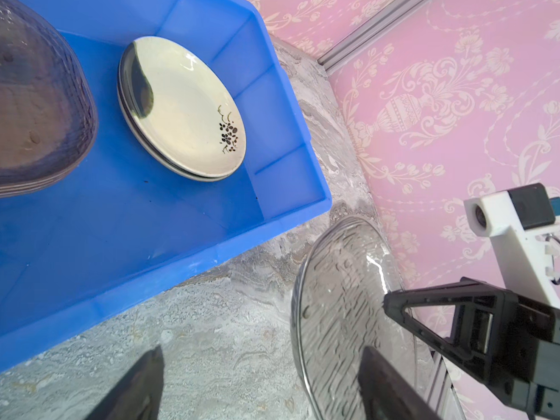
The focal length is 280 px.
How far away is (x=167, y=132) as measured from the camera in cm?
27.0

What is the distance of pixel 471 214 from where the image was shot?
0.26 meters

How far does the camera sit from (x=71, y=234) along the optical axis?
8.00 inches

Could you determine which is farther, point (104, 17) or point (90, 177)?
point (104, 17)

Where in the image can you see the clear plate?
[338, 324]

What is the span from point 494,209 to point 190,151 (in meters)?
0.27

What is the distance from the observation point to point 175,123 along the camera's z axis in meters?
0.28

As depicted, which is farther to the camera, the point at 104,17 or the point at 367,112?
the point at 367,112

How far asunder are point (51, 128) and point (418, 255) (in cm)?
73.6

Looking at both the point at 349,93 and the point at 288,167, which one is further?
the point at 349,93

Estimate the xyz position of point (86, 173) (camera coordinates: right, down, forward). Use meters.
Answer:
(-0.158, -0.028, 0.222)

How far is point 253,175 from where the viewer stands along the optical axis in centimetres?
37.0

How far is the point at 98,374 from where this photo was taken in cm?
19.8

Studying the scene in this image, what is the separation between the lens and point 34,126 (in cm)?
18.7

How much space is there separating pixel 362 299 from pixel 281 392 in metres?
0.15

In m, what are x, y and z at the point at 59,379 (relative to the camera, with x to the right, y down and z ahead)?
(-0.145, 0.104, 0.181)

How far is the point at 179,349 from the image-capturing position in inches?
9.69

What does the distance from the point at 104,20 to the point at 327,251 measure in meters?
0.28
